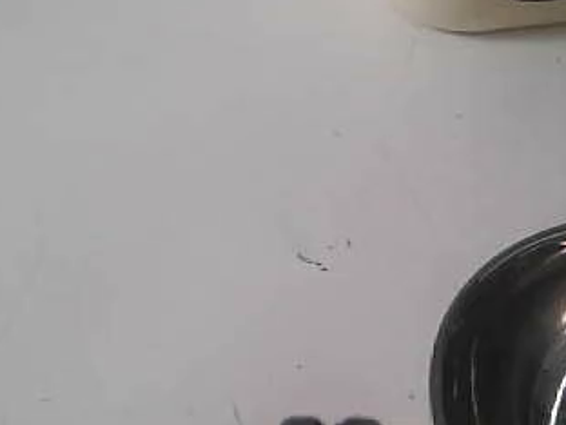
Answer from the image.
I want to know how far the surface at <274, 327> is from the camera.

About 299 mm

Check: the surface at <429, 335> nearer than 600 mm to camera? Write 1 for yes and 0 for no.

1

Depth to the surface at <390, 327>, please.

About 295 mm

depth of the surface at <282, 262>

About 323 mm

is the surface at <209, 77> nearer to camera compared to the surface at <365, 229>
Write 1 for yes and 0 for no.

0

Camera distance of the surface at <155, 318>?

About 306 mm

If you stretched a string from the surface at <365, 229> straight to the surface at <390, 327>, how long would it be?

About 50 mm

